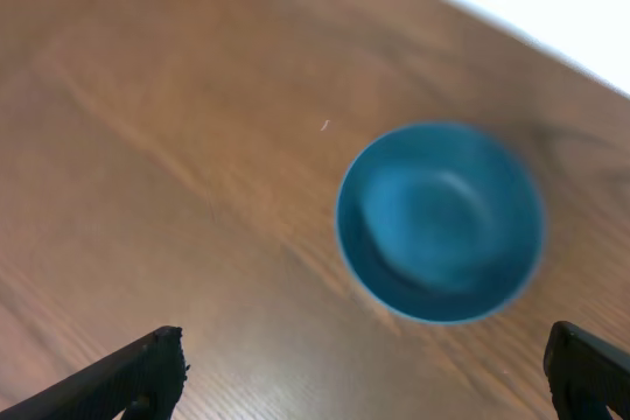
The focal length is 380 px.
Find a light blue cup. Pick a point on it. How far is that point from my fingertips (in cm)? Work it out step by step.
Where the fingertips would meet: at (353, 344), depth ≈ 9.5 cm
Light blue cup: at (441, 209), depth ≈ 37.3 cm
Forward = object depth - fingertip depth = 37.3 - 9.5 = 27.8 cm
Right of the fingertips ≈ 8.4 cm
Down from the fingertips ≈ -3.5 cm
Straight-line distance = √(forward² + right² + down²) = √(27.8² + 8.4² + (-3.5)²) = 29.3 cm
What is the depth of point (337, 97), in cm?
41.0
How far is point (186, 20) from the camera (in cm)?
44.0
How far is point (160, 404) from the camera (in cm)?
8.5
